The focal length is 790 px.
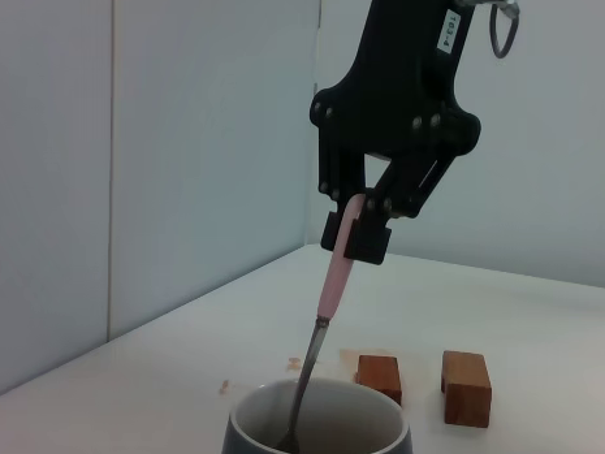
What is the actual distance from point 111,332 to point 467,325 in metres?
0.318

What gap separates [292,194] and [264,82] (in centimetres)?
16.0

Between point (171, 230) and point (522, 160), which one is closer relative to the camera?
point (171, 230)

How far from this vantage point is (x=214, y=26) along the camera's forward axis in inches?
28.85

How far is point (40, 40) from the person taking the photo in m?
0.537

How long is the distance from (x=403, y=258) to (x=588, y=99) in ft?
0.902

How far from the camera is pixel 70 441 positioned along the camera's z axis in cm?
50.0

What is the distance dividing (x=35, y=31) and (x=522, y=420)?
422mm

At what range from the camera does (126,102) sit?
632 millimetres

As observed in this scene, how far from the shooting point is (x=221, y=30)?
29.36 inches

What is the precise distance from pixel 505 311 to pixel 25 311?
17.54 inches

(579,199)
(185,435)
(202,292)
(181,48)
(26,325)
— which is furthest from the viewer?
(579,199)

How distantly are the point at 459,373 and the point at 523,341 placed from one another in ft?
0.580

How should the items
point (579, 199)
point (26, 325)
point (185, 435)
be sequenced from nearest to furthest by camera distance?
1. point (185, 435)
2. point (26, 325)
3. point (579, 199)

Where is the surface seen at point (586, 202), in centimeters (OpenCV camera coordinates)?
(31.4, -2.8, 88.0)

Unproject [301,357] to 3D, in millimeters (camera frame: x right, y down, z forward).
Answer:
(-1, 106, 645)

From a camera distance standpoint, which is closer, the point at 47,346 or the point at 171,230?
the point at 47,346

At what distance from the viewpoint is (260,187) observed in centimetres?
87.3

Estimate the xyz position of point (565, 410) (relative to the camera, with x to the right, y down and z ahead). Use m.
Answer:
(0.187, 0.131, 0.570)

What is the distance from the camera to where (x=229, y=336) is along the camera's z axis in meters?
0.684

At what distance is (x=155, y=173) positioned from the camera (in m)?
0.683

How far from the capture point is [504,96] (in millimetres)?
888

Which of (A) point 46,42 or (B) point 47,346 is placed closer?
(A) point 46,42
